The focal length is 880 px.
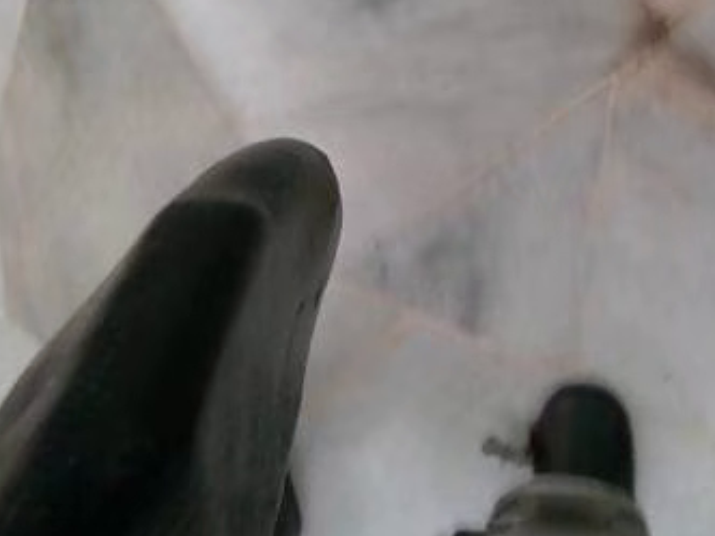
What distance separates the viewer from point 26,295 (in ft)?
2.508

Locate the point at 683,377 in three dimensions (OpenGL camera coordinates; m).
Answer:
(0.233, -0.079, -0.616)

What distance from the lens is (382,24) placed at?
26.39 inches

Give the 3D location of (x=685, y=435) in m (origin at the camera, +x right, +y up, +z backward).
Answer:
(0.234, -0.120, -0.618)

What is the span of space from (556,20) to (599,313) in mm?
219

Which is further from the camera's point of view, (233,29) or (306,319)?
(233,29)

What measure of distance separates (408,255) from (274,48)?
0.650ft

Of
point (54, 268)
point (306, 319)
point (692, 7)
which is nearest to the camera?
point (306, 319)

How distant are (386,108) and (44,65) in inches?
11.89

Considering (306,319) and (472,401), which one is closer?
(306,319)

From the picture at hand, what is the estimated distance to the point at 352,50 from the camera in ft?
2.226

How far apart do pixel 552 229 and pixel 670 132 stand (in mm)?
111

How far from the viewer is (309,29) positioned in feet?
2.262

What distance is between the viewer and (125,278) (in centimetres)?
7.7

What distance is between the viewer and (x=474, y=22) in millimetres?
648

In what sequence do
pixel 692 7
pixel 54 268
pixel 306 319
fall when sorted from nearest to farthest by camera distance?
pixel 306 319, pixel 692 7, pixel 54 268

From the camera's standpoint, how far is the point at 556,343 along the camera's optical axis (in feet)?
2.097

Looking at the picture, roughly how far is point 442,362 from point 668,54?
0.282 metres

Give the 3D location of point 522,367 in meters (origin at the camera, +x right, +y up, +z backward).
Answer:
(0.121, -0.072, -0.647)

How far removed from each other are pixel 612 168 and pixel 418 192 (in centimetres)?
14.6

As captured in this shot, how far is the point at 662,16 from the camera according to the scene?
0.606 metres

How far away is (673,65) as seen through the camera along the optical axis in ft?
1.988

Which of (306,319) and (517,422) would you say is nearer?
(306,319)
